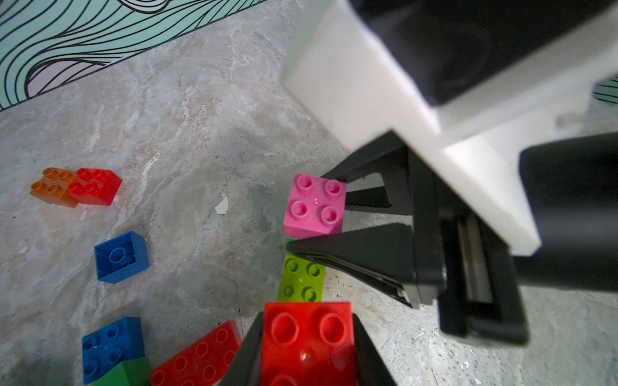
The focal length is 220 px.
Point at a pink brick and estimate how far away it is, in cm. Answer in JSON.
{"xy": [316, 203], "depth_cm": 12.4}
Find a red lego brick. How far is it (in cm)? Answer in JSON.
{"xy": [307, 334], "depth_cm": 7.8}
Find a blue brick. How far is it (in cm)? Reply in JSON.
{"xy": [121, 256], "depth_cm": 20.4}
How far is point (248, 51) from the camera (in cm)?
37.0
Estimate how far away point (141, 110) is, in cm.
30.1
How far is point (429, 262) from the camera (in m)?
0.078
